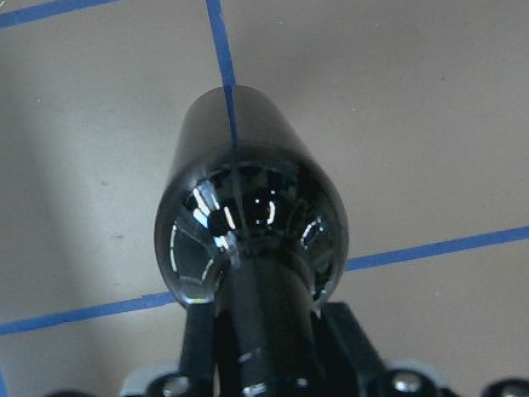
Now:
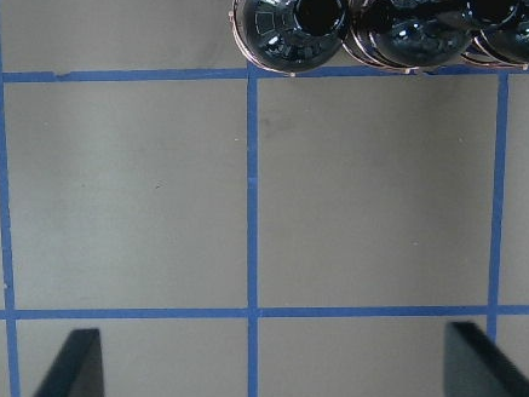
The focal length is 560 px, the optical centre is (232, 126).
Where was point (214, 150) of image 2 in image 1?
[515, 13]
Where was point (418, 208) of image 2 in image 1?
out of view
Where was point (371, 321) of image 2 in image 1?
out of view
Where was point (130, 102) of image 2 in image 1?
out of view
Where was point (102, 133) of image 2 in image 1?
[357, 20]
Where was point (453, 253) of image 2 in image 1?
out of view
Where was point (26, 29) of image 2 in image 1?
out of view
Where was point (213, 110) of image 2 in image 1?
out of view
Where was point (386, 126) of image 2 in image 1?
out of view
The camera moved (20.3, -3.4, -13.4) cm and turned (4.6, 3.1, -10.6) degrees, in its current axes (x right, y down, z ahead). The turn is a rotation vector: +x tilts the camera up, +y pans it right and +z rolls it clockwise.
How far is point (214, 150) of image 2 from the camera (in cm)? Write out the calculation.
Same point in image 1: (515, 13)
Lens distortion: small
Corrected for the turn = (515, 13) rotated by (-4.6, -3.1, 10.6) degrees = (487, 110)
Shift in x = 487 - 214 = 273 px
Pixels from centre = 487 - 232 = 255 px
Depth = (focal length × move right - pixels from centre × move ahead) / shift = (560 × 20.3 - 255 × (-13.4)) / 273 = (11368 - (-3417)) / 273 = 14785 / 273 = 54.2 cm
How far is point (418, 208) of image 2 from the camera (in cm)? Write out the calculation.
Same point in image 1: out of view, so can't triangulate
Estimated depth ≈ 54.2 cm
